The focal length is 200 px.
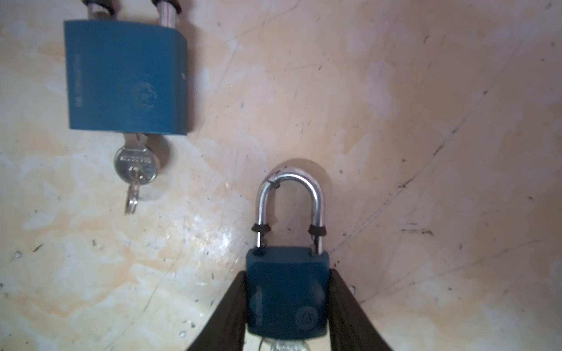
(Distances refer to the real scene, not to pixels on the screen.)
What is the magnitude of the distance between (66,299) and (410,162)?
7.24 inches

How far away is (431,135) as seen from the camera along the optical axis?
0.09m

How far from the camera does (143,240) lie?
9.7 cm

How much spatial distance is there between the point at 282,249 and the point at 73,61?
110 mm

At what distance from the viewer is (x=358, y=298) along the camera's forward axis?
100 millimetres

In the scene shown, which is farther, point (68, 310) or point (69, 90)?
point (68, 310)

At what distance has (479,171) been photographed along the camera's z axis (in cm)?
9.4

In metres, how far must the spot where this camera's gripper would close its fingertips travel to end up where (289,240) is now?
0.02

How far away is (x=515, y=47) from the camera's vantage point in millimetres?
89

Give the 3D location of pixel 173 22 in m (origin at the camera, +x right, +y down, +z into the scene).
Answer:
(-0.046, -0.058, 0.082)

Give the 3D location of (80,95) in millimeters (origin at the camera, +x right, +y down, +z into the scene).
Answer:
(-80, -28, 76)

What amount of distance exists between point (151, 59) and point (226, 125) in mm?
36

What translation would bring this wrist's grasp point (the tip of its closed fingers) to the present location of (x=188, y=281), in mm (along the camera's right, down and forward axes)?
(-47, 1, 5)

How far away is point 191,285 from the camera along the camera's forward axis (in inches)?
3.91

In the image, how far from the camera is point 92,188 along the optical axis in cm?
9.5

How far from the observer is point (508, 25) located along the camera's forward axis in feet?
0.29

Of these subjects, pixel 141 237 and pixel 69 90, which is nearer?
pixel 69 90

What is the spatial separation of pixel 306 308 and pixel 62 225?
0.403 ft

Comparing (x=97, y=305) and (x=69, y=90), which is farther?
(x=97, y=305)

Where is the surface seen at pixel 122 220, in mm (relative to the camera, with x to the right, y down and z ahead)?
(-80, 23, 97)

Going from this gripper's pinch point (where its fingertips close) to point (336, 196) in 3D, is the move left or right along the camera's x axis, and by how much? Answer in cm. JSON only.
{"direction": "right", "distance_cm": 2.6}

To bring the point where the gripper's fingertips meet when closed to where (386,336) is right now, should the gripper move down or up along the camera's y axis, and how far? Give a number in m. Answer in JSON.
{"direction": "down", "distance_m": 0.030}

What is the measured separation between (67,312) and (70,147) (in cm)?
7.9

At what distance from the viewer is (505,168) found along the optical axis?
94 mm

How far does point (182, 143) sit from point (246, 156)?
1.21 inches
